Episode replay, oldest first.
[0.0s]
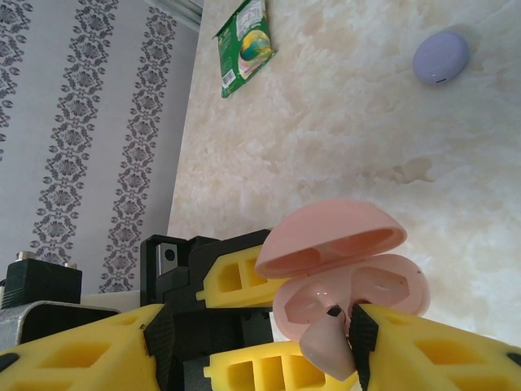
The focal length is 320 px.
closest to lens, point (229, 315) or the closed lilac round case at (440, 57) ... point (229, 315)
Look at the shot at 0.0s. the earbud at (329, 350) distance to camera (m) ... 0.086
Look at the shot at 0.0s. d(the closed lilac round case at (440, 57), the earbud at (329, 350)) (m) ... 0.321
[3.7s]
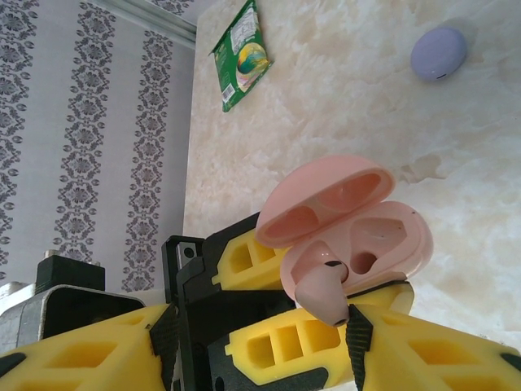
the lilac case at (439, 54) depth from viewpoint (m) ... 0.302
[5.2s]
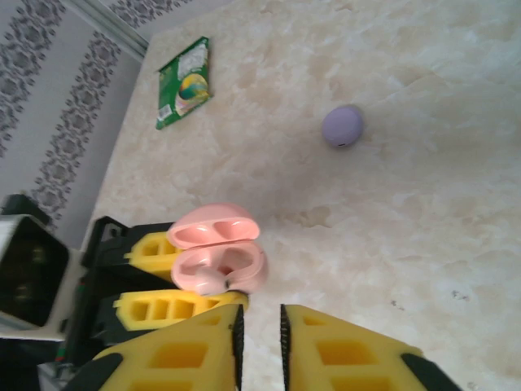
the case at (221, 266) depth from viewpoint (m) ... 0.159
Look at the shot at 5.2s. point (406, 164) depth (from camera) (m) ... 0.340
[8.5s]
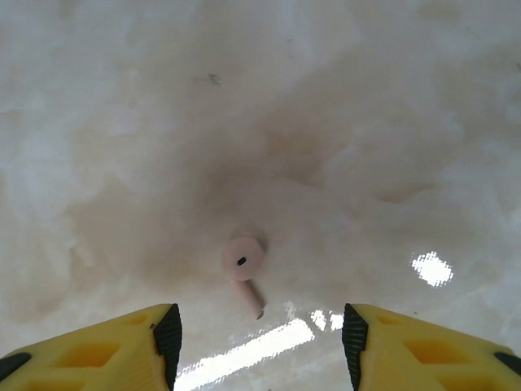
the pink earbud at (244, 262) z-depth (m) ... 0.127
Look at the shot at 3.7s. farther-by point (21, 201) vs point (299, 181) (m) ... 0.469
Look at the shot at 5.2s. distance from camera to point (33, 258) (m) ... 0.141
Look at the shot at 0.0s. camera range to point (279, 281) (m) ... 0.117
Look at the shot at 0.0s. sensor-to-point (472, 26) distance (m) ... 0.307
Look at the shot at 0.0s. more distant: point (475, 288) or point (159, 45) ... point (159, 45)
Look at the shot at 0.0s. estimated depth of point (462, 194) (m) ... 0.291
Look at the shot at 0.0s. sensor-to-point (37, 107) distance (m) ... 0.582
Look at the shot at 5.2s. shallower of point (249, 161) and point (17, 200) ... point (17, 200)
